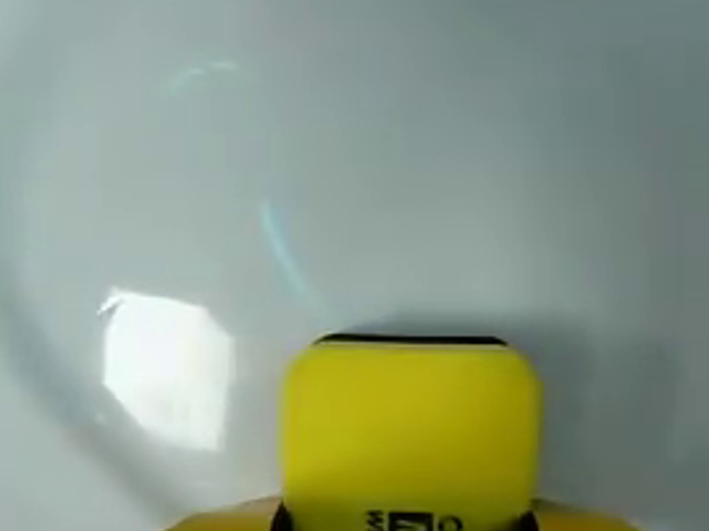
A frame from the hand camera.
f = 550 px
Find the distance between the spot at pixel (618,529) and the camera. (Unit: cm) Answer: About 8.0 cm.
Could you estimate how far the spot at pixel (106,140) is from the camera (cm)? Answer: The depth is 13.8 cm.
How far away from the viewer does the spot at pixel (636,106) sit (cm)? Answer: It's roughly 12.0 cm from the lens.
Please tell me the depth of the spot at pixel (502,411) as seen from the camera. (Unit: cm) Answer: It's about 9.3 cm away.
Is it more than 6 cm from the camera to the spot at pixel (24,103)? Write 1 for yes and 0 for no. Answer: 1
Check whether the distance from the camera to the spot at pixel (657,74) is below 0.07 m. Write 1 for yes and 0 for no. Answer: 0
